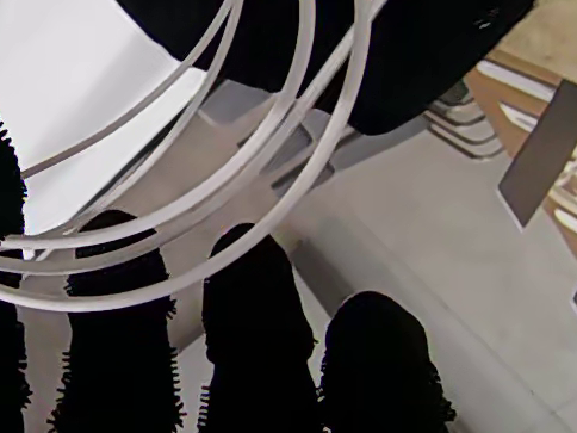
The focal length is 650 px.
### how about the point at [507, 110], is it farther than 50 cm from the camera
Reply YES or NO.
YES

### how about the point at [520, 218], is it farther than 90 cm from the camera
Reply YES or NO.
NO

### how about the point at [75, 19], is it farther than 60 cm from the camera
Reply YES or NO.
YES

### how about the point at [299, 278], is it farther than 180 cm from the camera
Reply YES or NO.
NO

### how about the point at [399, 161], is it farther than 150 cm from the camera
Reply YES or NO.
NO

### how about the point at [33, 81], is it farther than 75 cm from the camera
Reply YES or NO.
YES

